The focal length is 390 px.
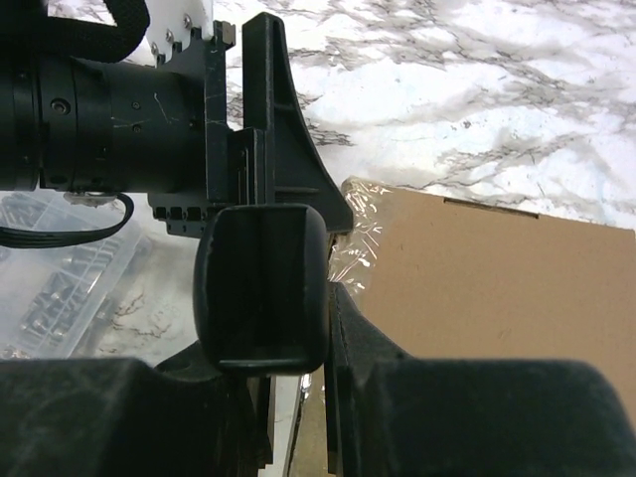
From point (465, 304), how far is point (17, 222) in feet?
1.080

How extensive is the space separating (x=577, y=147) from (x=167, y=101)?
0.334 metres

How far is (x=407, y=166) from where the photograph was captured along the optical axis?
12.83 inches

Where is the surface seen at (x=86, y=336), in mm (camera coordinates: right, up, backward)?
(-169, -68, -278)

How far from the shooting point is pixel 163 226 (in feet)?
1.012

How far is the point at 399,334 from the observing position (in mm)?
218

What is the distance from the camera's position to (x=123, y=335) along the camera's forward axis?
0.280 metres

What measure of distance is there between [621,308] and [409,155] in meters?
0.184

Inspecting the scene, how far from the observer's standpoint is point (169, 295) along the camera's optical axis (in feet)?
0.950

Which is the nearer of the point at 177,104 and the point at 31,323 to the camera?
the point at 177,104

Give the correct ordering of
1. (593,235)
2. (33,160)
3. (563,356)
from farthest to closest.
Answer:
(593,235) > (563,356) > (33,160)

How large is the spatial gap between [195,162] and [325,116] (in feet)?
0.637

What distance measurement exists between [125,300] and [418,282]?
0.697ft

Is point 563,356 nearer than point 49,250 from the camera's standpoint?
Yes

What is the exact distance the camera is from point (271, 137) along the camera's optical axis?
0.576 ft

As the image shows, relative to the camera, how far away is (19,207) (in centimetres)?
30.0

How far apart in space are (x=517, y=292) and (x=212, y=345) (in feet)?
0.673

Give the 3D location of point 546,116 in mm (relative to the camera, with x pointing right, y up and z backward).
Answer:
(200, 111, -343)

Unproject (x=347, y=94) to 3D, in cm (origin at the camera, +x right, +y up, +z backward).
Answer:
(2.4, 13.2, -35.1)

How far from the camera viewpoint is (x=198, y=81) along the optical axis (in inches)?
6.50

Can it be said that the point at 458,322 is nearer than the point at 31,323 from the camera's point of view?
Yes

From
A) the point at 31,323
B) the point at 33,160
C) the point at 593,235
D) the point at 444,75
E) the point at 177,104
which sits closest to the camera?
the point at 33,160

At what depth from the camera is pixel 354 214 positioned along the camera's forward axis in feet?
0.798
